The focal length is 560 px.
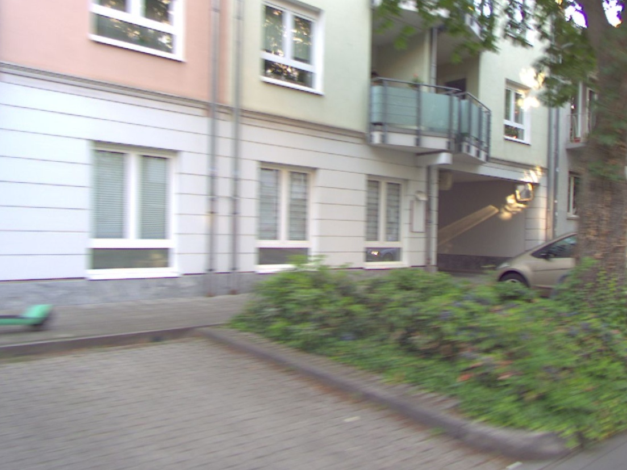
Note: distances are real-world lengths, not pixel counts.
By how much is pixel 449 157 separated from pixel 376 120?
215 cm

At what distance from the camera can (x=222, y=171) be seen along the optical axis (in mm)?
9810

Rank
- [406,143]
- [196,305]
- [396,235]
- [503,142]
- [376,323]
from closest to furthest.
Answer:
1. [376,323]
2. [196,305]
3. [406,143]
4. [396,235]
5. [503,142]

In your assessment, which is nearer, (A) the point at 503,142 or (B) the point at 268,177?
(B) the point at 268,177

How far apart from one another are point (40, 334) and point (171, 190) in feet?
12.7

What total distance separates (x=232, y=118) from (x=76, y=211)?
10.2 feet

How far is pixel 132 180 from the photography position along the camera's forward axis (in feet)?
29.4

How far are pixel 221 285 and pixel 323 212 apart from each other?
2.69m

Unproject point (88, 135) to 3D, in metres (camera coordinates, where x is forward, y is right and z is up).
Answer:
(8.35, -3.30, 1.41)

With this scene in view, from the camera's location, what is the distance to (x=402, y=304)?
5629 millimetres

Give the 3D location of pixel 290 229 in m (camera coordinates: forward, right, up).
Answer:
(11.09, -0.45, 0.12)

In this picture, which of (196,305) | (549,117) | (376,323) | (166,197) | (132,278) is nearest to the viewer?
(376,323)

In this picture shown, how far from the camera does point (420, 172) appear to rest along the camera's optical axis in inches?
521

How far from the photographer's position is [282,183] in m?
10.9

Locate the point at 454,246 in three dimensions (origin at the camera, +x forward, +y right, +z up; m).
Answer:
(19.47, 4.89, -0.38)

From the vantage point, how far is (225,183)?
9861mm

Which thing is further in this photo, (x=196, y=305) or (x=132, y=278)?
(x=132, y=278)

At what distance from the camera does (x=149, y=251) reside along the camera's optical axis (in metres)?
9.15

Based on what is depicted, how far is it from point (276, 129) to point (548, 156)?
10266mm

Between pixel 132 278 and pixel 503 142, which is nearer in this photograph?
pixel 132 278

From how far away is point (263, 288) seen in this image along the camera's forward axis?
22.2 feet

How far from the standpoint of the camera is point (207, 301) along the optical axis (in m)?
8.71

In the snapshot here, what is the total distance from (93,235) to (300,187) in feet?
13.5
